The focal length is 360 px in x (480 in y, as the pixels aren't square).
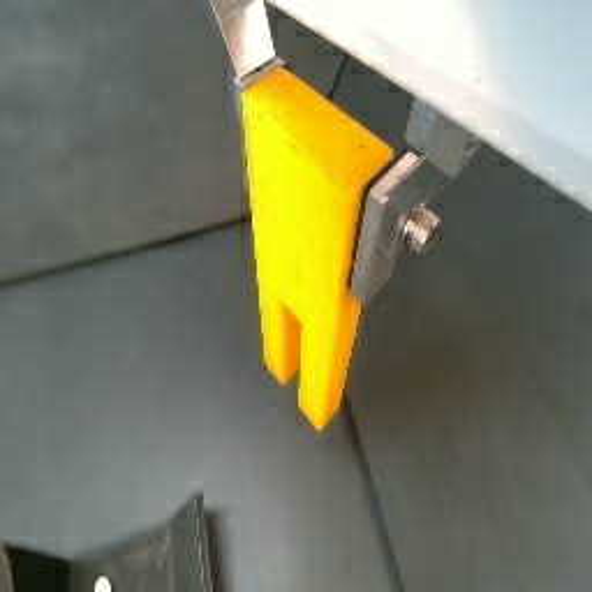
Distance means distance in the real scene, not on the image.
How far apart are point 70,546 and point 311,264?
253 millimetres

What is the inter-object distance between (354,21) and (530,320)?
0.195m

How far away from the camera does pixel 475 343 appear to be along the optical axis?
0.762 feet

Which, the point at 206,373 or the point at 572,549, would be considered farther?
the point at 206,373

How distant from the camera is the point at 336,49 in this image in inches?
14.39

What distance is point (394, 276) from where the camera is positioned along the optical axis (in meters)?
0.282

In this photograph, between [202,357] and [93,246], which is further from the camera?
[93,246]

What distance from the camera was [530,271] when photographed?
218 millimetres

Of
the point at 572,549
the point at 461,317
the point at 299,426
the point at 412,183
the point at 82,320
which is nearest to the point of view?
the point at 412,183

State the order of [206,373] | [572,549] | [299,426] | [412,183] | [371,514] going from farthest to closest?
1. [206,373]
2. [299,426]
3. [371,514]
4. [572,549]
5. [412,183]

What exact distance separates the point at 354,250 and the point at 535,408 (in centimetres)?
15.5

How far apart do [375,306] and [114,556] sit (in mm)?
235

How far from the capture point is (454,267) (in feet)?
0.822

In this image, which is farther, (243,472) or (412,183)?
(243,472)

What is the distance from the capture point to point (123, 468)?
0.284 m

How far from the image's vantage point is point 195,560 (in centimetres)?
22.7

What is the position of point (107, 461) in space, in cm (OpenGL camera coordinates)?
(-14.5, -9.7, -28.7)

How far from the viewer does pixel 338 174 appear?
110mm

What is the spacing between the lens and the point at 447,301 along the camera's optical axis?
0.818ft

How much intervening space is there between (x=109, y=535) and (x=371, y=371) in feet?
0.707

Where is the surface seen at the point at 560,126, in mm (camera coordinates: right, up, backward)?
(46, 22, -60)

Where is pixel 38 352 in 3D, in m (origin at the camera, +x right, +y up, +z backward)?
(-0.230, -0.037, -0.329)

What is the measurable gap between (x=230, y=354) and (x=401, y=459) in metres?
0.157
